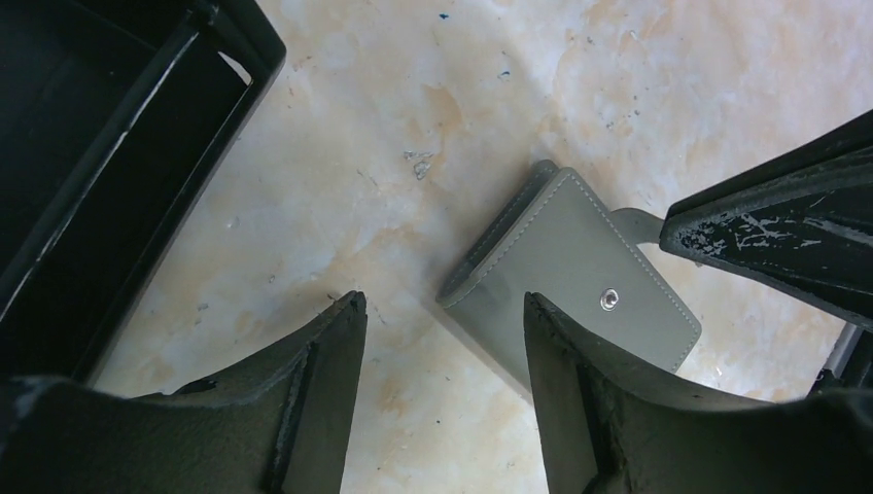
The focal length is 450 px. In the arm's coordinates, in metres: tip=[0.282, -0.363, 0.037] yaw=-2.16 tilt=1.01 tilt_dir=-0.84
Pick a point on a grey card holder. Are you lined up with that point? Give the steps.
Grey card holder: at (553, 249)
Spot straight below the gripper: (420, 302)
Offset right in the picture ≈ 0.044 m
Offset up in the picture ≈ 0.020 m
Picture right, in the arm's axes = (cos(yaw), sin(yaw)) = (cos(-2.16), sin(-2.16)) = (-0.556, -0.831)
Picture up, in the arm's axes = (-sin(yaw), cos(yaw)) = (0.831, -0.556)
Move = offset right × picture right + offset up × picture up = 0.044 × (-0.556, -0.831) + 0.020 × (0.831, -0.556) = (-0.008, -0.048) m
Goal = tip + move = (0.282, -0.363) + (-0.008, -0.048) = (0.274, -0.411) m
Length of the move = √((-0.008)² + (-0.048)²) = 0.049 m
Lined up (within 0.02 m)? 0.049 ≥ 0.02, so no
